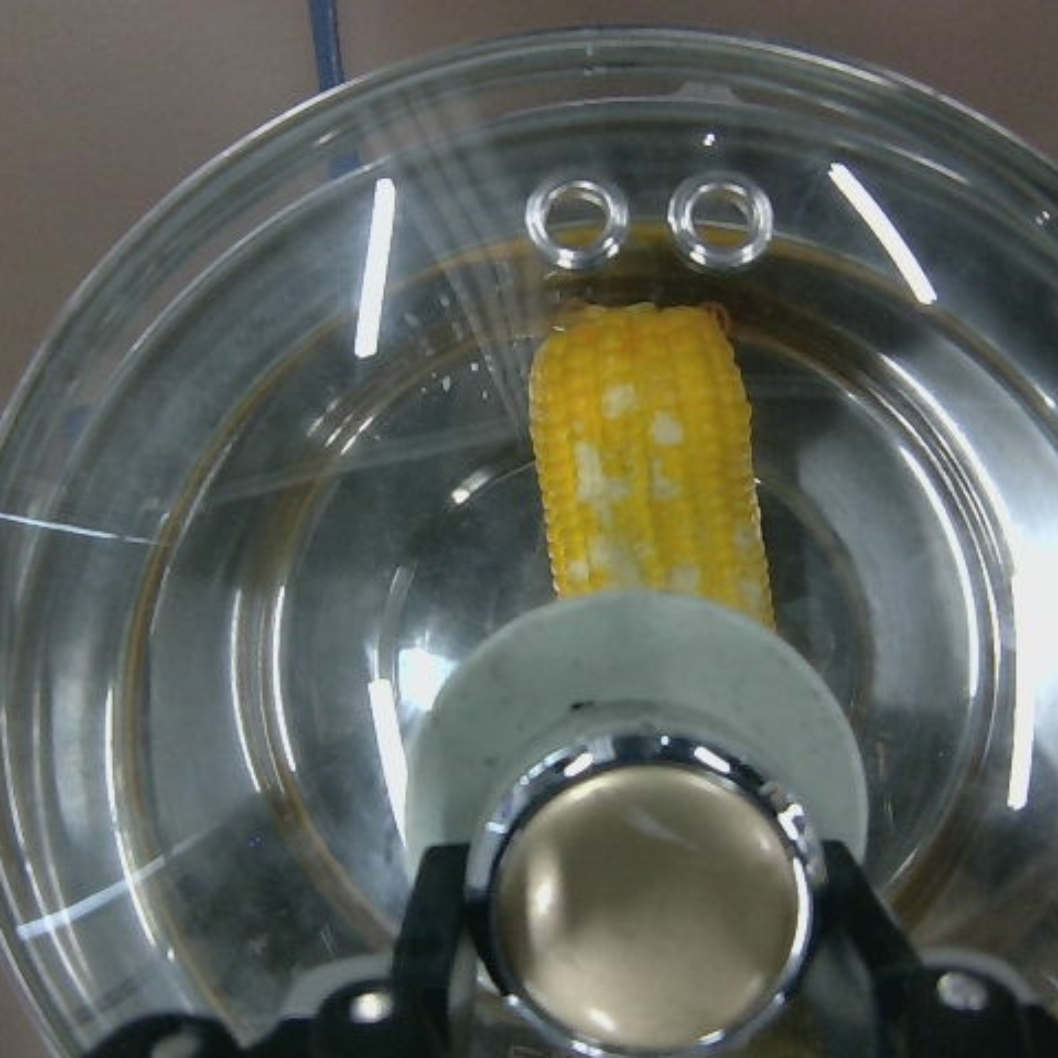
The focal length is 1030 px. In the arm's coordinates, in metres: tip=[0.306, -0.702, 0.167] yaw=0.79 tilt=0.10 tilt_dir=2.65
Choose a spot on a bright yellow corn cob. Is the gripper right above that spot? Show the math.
Bright yellow corn cob: at (640, 408)
Where the gripper would land: (628, 898)
Error right in the image ≈ 0.007 m
Error up in the image ≈ 0.083 m
Image right, in the arm's axes = (cos(yaw), sin(yaw)) = (cos(0.79), sin(0.79)) = (0.704, 0.710)
Image up, in the arm's axes = (-sin(yaw), cos(yaw)) = (-0.710, 0.704)
Move = error right × image right + error up × image up = 0.007 × (0.704, 0.710) + 0.083 × (-0.710, 0.704) = (-0.054, 0.063) m
Target = tip + move = (0.306, -0.702) + (-0.054, 0.063) = (0.252, -0.639) m
Distance to move = √((-0.054)² + 0.063²) = 0.083 m
Lined up (within 0.02 m)? 0.083 ≥ 0.02, so no
